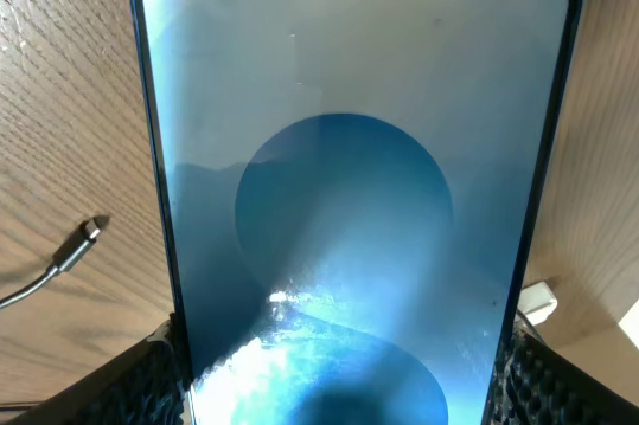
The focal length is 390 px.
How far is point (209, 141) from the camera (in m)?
0.075
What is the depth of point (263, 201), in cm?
7.8
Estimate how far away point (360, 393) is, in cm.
9.2
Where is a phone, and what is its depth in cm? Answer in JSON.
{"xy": [353, 114], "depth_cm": 7.1}
